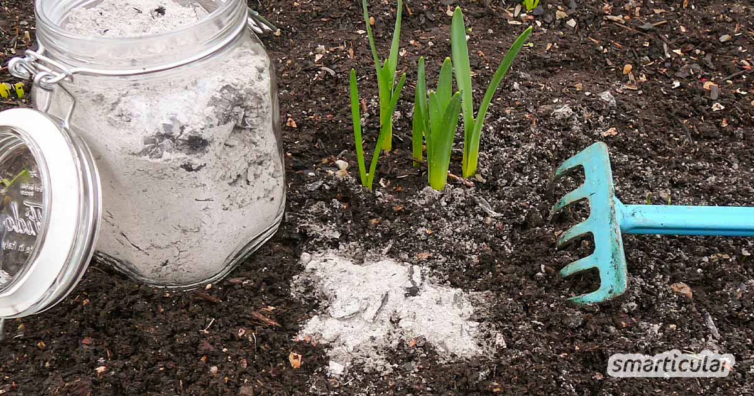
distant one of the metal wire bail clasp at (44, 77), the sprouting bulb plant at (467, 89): sprouting bulb plant
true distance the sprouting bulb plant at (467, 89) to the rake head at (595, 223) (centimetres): 11
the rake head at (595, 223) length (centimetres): 9
